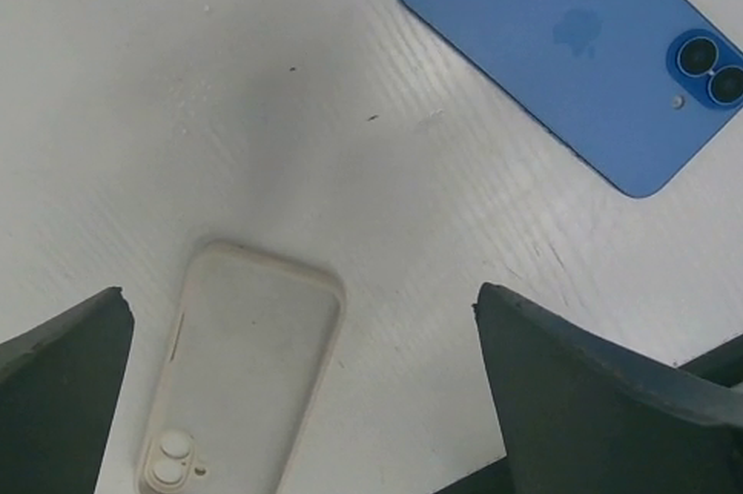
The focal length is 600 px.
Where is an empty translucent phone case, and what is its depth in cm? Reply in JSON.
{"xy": [241, 381], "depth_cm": 29.8}
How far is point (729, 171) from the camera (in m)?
0.256
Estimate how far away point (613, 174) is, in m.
0.256
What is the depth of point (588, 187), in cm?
26.3
